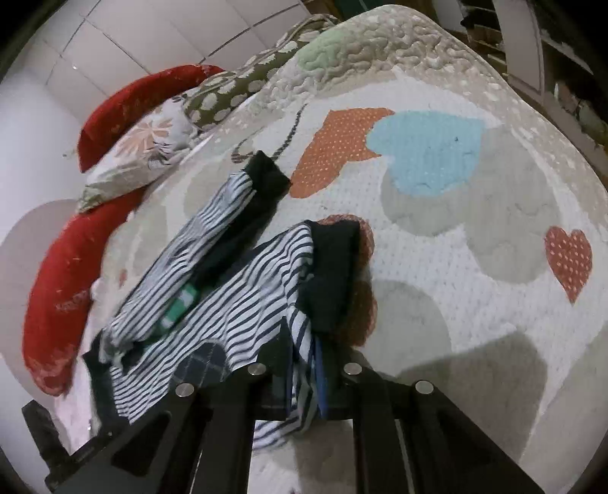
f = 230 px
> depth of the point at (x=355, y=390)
roughly 66 millimetres
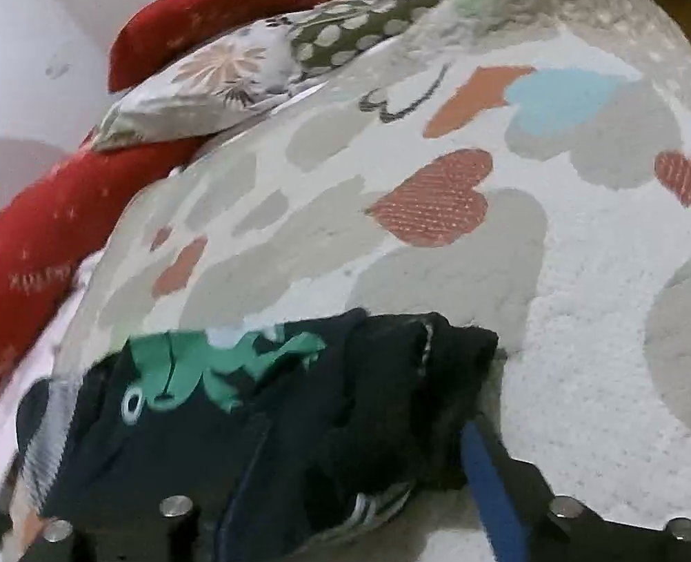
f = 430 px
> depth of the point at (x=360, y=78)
roughly 543 millimetres
